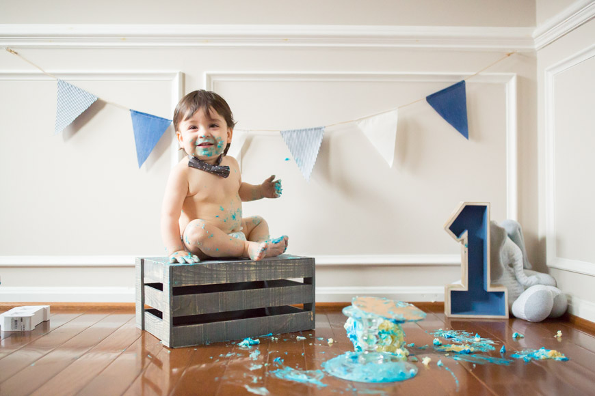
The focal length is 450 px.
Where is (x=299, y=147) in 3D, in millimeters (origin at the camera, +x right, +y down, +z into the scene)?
(8, -246, 2180)

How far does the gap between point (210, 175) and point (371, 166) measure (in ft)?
2.89

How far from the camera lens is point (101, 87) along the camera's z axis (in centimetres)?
222

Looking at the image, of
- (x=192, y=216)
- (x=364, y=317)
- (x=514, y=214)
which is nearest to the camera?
(x=364, y=317)

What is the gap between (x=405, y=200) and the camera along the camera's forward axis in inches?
87.8

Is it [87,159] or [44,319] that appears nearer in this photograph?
[44,319]

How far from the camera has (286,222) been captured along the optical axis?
221 cm

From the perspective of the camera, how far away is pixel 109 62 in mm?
2223

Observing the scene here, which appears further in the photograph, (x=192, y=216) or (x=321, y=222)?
(x=321, y=222)

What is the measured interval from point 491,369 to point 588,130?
1198mm

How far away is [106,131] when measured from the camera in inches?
87.2

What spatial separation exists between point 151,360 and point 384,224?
51.1 inches

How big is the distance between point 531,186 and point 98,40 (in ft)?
7.48

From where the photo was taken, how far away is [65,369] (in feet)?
4.08

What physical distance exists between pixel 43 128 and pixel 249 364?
1.68m

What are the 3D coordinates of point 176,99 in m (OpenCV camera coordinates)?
(-0.60, -0.49, 2.20)

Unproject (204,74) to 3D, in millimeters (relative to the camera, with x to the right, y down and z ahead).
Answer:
(-460, -616, 2209)

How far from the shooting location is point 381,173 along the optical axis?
2.23m

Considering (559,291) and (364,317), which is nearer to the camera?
(364,317)

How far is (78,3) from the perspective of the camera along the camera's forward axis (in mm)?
2232

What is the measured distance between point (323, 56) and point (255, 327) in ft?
4.53

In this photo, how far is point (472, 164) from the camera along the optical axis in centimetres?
224

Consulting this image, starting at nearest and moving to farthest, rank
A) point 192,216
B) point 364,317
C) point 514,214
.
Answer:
point 364,317
point 192,216
point 514,214
